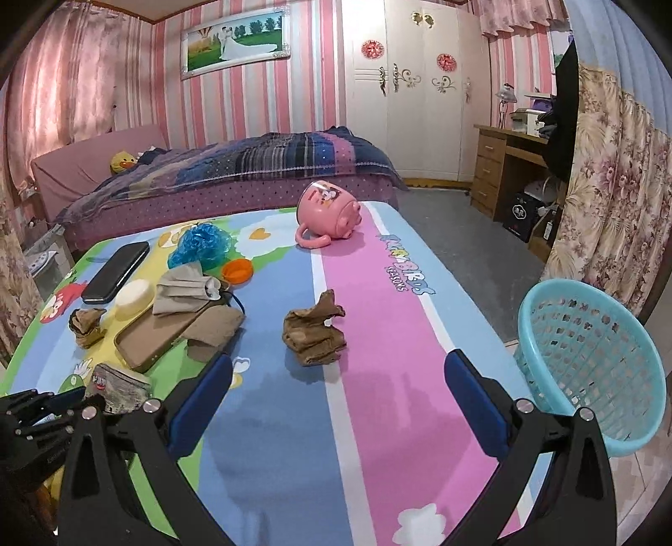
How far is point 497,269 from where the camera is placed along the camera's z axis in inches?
46.65

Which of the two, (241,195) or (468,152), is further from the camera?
(468,152)

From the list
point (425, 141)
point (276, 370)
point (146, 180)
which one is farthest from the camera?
point (425, 141)

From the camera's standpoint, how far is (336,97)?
240.7cm

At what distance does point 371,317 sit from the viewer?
0.241 meters

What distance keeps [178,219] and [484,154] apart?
85.92 inches

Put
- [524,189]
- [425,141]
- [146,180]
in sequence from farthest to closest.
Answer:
[425,141], [524,189], [146,180]

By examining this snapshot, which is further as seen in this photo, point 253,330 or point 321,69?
point 321,69

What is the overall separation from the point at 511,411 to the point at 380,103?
8.335ft

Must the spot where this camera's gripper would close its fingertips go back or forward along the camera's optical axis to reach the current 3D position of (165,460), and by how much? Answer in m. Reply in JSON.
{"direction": "back", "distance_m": 0.090}

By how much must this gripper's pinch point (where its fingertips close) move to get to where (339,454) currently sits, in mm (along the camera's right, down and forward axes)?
(0, 78, 8)

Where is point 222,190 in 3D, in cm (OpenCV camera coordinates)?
(-50.3, -37.7, 101.6)

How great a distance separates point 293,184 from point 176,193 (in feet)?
1.857

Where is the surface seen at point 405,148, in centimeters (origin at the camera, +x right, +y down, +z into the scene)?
(65.9, -123.3, 222.5)

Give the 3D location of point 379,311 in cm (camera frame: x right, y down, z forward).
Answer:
(4.2, 3.4, 24.7)

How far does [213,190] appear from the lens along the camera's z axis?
1013mm

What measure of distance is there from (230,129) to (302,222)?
2920mm

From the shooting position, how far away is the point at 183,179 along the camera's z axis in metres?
0.993

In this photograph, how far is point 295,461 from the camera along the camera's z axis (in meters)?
0.133

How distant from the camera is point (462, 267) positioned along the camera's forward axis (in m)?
1.211

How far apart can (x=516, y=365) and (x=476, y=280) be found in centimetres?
106.8

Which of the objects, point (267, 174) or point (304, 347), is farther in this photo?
point (267, 174)

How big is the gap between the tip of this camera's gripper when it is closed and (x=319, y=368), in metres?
0.079

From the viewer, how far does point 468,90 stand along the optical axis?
73.60 inches

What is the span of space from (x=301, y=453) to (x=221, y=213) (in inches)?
44.56

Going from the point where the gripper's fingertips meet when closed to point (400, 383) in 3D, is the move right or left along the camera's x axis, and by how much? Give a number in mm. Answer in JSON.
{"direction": "right", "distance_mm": 47}

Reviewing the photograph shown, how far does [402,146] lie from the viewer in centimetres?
221.5
